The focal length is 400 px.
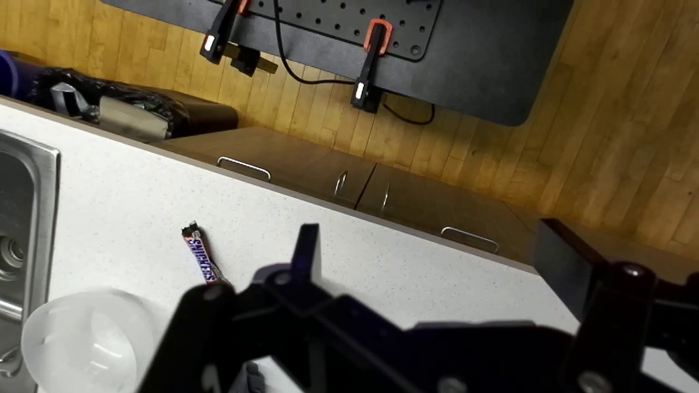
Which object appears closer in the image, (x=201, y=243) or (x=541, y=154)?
(x=201, y=243)

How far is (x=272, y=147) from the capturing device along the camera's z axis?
1.156 metres

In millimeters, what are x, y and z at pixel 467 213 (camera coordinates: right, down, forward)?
(294, 42, 1019)

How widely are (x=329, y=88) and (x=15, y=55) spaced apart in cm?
132.9

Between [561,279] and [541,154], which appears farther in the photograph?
[541,154]

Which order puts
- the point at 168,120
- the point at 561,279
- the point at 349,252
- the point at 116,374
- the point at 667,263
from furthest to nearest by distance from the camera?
the point at 667,263
the point at 168,120
the point at 116,374
the point at 349,252
the point at 561,279

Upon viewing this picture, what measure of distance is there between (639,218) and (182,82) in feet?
5.920

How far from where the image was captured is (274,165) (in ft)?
2.988

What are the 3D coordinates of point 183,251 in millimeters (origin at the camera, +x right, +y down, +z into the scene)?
(-277, 89, 659)

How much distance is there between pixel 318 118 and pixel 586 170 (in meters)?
1.000

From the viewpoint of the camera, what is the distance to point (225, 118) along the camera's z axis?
145.5 centimetres

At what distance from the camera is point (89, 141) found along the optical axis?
0.632 m

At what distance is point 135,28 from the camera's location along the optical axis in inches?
61.99

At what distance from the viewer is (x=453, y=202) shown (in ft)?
3.665

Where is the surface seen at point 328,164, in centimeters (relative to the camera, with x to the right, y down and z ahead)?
(-6.7, -9.4, 112.9)

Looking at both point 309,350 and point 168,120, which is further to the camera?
point 168,120

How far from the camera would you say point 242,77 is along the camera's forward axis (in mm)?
1552

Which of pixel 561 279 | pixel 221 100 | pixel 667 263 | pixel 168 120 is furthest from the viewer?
pixel 221 100

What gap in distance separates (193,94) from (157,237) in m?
1.100

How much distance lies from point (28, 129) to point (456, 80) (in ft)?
2.161

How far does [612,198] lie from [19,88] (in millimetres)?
2010

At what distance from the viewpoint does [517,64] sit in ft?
1.660

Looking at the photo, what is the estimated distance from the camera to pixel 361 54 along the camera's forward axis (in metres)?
0.523
